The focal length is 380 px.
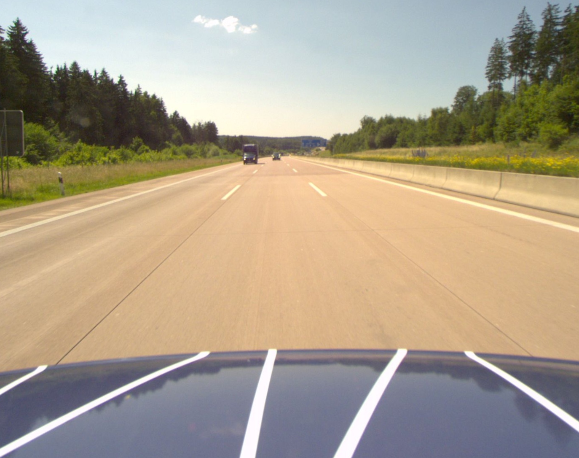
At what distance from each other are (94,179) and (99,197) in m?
8.44

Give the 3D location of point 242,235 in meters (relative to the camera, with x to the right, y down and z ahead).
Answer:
(-0.99, 0.09, 8.00)

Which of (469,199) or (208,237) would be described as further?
(469,199)

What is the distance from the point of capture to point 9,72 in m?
58.4

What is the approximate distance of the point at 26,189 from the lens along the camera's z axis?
53.7 feet

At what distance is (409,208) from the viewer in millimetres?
11015

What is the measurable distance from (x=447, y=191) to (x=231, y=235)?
948 centimetres

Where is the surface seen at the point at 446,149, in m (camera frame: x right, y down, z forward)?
(28.90, -15.03, 71.08)

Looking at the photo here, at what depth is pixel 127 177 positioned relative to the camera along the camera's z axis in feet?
87.7

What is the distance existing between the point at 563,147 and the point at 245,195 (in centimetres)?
4215

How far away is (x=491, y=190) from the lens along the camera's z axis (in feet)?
38.4

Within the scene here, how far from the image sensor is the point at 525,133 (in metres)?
58.0

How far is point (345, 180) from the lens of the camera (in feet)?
70.7

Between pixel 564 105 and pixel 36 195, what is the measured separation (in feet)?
191

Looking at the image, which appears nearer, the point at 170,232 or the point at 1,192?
the point at 170,232

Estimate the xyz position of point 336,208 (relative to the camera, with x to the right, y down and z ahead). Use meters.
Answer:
(1.32, -0.66, 11.30)

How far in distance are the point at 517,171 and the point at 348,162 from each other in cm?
2371

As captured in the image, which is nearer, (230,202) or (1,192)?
(230,202)

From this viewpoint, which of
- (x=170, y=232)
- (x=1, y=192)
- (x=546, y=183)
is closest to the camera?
(x=170, y=232)

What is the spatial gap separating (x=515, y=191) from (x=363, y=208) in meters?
3.99

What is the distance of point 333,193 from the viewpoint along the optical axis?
49.8ft

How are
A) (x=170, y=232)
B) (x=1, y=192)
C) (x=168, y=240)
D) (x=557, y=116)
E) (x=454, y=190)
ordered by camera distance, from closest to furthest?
(x=168, y=240) < (x=170, y=232) < (x=454, y=190) < (x=1, y=192) < (x=557, y=116)

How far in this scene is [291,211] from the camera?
35.8 ft
